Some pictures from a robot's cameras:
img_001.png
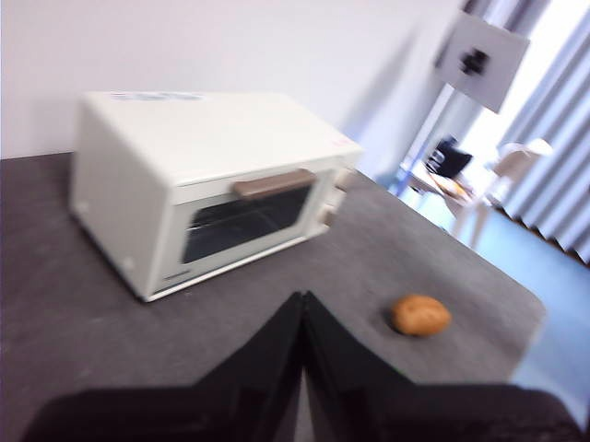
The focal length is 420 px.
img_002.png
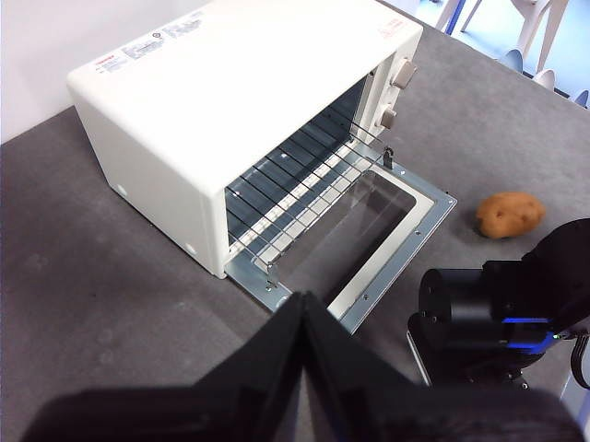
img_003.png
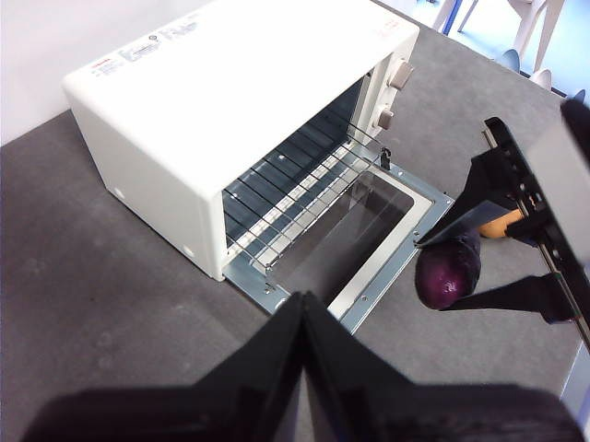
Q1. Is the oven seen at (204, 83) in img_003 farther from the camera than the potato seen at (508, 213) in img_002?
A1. no

